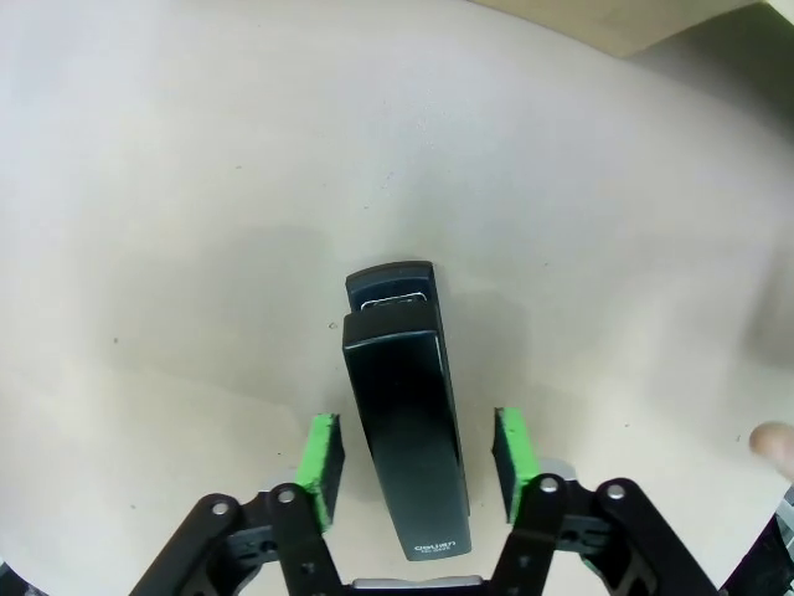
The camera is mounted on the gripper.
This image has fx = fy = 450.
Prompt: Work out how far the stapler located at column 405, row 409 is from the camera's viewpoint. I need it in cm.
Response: 12.7

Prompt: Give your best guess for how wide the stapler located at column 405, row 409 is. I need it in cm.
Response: 2.8

